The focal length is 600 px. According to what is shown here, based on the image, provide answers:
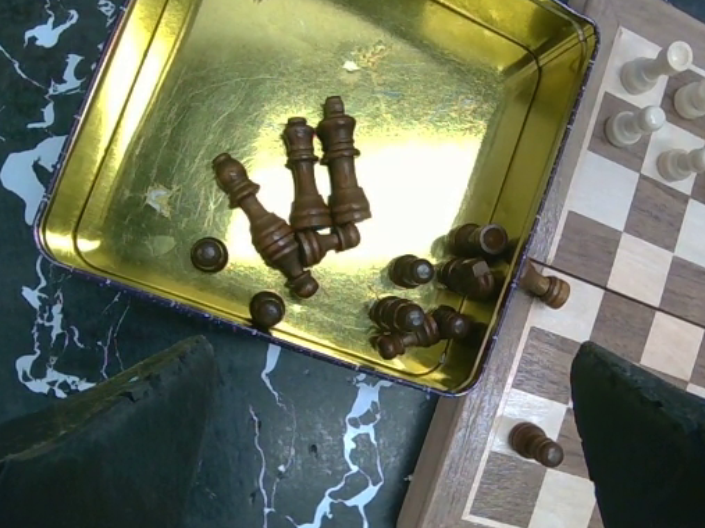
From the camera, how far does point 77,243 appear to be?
249 mm

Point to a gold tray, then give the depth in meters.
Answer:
(241, 54), 0.265 meters

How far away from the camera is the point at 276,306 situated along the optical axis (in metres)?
0.243

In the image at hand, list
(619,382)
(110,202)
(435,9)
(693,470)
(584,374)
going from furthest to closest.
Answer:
(435,9) → (110,202) → (584,374) → (619,382) → (693,470)

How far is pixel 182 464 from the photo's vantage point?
12.9 cm

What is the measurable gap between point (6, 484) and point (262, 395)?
0.201 m

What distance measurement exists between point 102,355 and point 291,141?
12.0cm

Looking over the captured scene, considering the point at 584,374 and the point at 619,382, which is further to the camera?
the point at 584,374

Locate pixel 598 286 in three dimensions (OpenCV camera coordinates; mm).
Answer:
(116, 11, 273)

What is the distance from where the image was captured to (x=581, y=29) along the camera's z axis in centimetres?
24.6

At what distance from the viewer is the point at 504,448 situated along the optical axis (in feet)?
0.868

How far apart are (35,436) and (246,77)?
207mm

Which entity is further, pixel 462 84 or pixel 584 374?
pixel 462 84

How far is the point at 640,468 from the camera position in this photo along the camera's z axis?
0.102m

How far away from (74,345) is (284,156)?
118mm

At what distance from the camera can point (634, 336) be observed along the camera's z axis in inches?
10.89

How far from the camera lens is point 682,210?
0.282 meters

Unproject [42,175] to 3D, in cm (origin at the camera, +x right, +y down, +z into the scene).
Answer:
(-12.6, -3.6, 25.6)
